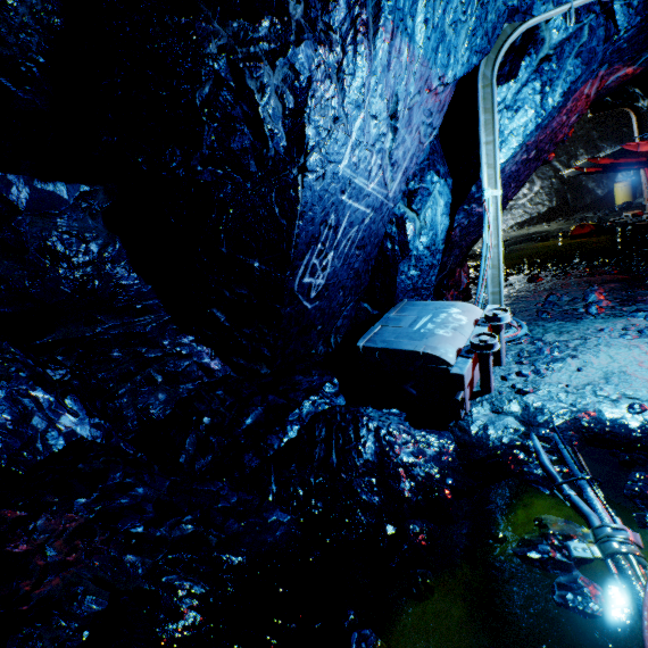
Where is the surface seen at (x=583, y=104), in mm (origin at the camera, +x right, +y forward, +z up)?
(3570, 4809, 3022)

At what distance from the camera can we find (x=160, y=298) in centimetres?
321

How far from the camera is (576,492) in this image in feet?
7.94

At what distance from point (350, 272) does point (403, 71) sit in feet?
6.68

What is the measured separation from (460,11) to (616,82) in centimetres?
333

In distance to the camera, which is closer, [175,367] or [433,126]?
[175,367]

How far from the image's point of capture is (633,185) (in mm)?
15882

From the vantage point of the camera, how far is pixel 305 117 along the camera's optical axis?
2579 millimetres

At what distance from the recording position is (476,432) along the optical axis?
320 centimetres

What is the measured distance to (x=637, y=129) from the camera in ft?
39.4

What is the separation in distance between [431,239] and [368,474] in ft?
10.4

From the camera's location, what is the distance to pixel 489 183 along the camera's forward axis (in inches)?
175

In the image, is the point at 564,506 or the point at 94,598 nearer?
the point at 94,598

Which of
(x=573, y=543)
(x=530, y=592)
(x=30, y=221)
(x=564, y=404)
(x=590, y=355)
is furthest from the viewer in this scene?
(x=590, y=355)

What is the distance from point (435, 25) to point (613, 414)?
3669 mm

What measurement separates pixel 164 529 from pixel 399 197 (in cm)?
398

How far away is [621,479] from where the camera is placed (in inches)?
95.7

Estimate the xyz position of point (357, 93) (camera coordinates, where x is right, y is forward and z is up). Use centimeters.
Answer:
(27, 282, 181)

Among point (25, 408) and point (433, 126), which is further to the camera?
point (433, 126)

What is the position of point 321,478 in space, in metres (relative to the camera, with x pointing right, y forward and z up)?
(-0.01, 2.77, -1.16)

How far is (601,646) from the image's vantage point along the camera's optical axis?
1.60m

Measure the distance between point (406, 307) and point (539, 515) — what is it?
280 cm

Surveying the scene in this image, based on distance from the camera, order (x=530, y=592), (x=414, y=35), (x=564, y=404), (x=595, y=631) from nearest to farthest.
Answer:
(x=595, y=631) → (x=530, y=592) → (x=414, y=35) → (x=564, y=404)
